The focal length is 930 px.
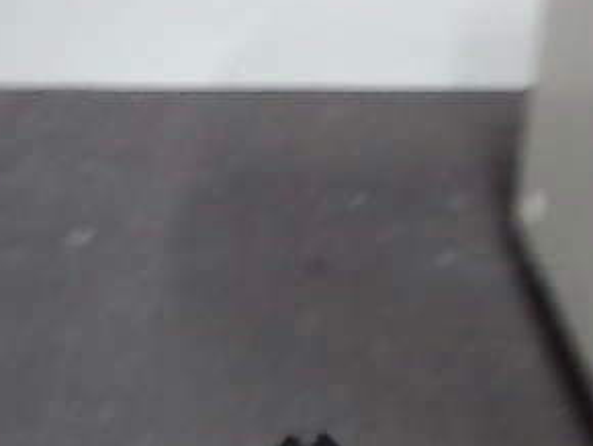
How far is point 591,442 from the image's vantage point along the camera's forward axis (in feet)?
1.308

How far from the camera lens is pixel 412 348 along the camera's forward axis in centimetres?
45.7

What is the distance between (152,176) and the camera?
0.616 meters

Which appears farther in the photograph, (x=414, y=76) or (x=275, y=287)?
(x=414, y=76)

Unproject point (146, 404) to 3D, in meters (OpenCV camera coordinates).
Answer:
(-0.068, 0.082, 0.420)

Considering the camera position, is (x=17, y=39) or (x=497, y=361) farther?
(x=17, y=39)

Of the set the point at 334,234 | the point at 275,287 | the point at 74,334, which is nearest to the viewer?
the point at 74,334

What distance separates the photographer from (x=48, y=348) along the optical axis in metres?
0.455

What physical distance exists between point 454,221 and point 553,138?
13.6cm

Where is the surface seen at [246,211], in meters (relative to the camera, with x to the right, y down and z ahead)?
(-0.031, -0.007, 0.578)

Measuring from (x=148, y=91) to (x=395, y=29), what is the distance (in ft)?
0.668

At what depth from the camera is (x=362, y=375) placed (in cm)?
43.9

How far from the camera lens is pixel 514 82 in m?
0.764

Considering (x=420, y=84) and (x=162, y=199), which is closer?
(x=162, y=199)

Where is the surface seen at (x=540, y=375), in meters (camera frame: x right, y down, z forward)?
(0.116, 0.073, 0.439)

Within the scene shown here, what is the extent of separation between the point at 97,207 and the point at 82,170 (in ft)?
0.183

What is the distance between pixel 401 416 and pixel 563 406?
7.4 cm

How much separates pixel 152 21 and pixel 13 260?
27.8 centimetres

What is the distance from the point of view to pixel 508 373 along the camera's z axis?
0.441 metres

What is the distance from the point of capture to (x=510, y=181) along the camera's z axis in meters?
0.617

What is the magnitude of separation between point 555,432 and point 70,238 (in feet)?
0.969

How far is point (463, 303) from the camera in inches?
19.34

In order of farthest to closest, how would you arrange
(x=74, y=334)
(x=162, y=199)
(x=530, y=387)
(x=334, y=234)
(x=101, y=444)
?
(x=162, y=199)
(x=334, y=234)
(x=74, y=334)
(x=530, y=387)
(x=101, y=444)
